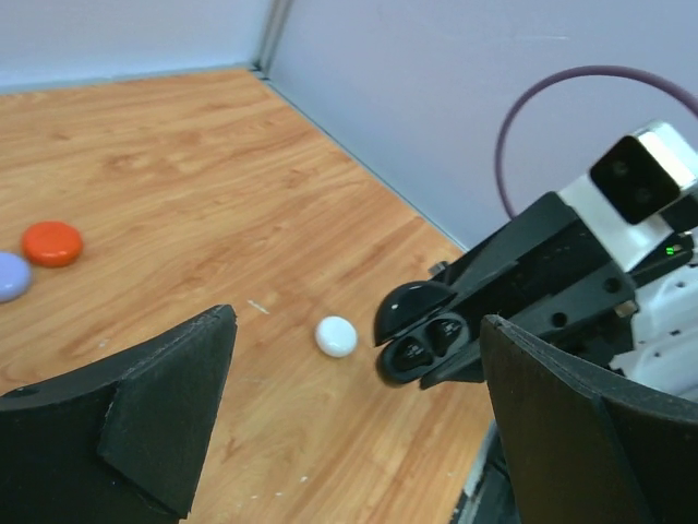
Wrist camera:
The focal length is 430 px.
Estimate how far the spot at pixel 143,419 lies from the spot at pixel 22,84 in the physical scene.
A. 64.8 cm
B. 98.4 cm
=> A
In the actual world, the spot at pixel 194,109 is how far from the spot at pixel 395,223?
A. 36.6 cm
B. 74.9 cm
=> A
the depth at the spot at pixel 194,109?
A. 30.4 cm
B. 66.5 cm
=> B
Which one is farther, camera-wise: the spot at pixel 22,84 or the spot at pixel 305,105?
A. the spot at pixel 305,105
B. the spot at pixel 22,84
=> A
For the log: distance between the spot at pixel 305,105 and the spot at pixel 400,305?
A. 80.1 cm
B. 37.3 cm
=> A
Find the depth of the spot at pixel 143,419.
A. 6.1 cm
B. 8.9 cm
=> B
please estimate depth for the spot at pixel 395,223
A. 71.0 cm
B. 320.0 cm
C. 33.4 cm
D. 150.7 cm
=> A
